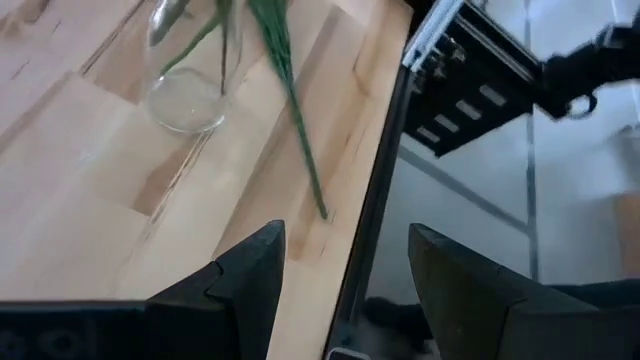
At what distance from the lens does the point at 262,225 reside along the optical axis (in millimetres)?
228

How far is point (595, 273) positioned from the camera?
6.613 feet

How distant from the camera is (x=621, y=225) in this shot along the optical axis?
233.1 cm

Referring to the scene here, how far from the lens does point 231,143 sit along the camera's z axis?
0.777ft

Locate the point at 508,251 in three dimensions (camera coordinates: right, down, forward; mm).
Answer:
(972, 359, 1676)

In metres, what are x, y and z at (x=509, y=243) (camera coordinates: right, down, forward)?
(0.993, 0.323, 1.703)

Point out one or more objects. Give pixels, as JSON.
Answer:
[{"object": "clear glass vase", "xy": [185, 74]}]

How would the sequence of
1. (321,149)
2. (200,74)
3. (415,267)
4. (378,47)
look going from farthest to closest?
1. (378,47)
2. (321,149)
3. (200,74)
4. (415,267)

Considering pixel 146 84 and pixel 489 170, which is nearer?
pixel 146 84

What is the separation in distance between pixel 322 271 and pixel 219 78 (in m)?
0.17

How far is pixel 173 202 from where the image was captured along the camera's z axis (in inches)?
8.09

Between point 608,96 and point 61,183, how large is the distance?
4.26 metres

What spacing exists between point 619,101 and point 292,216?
4332 mm

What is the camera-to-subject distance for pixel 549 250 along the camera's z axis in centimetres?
185.2

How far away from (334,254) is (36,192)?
187mm

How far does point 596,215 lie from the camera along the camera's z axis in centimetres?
226.9

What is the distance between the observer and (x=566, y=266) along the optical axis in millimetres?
1880

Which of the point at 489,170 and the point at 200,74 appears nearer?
the point at 200,74
